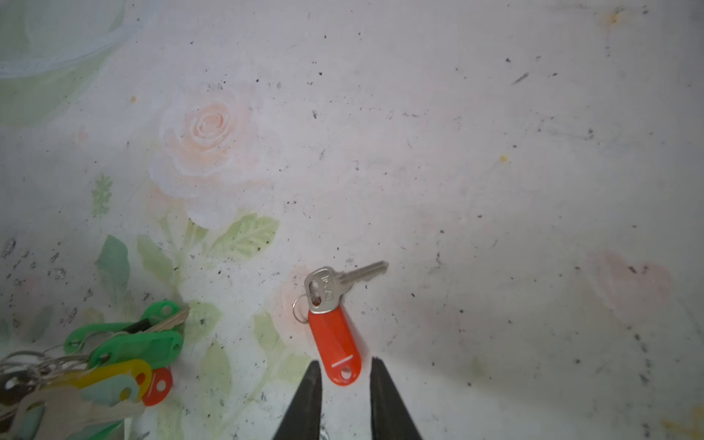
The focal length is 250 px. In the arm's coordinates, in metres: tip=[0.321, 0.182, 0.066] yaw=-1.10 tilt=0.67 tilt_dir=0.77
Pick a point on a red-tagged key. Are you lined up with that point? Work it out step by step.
Red-tagged key: at (333, 335)
Where the gripper would land, going straight down: (364, 337)
Gap right in the image ≈ -0.017 m
Gap up in the image ≈ 0.002 m
Image right, in the arm's axes = (cos(yaw), sin(yaw)) = (cos(-1.10), sin(-1.10)) = (0.454, -0.891)
Image up, in the arm's axes = (-sin(yaw), cos(yaw)) = (0.891, 0.454)
Move = gap right * image right + gap up * image up = -0.017 * (0.454, -0.891) + 0.002 * (0.891, 0.454) = (-0.006, 0.016) m
New position = tip + move = (0.321, 0.182) + (-0.006, 0.016) = (0.315, 0.198) m
Length of the move = sqrt((-0.006)^2 + 0.016^2) = 0.017 m
Lined up (within 0.02 m)? 0.017 < 0.02, so yes
